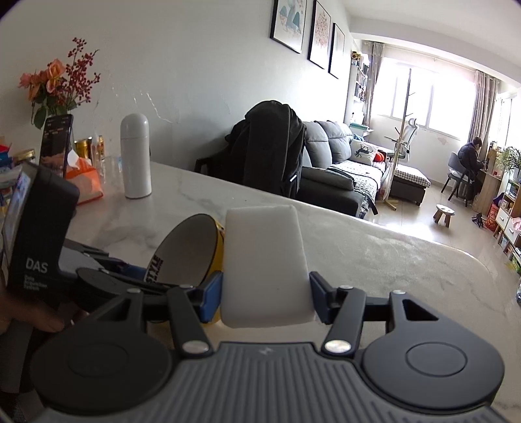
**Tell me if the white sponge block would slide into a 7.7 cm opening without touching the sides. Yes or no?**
Yes

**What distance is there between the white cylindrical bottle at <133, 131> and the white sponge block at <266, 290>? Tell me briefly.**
Roughly 45.4 cm in a straight line.

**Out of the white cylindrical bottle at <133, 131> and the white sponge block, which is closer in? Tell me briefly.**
The closer one is the white sponge block.

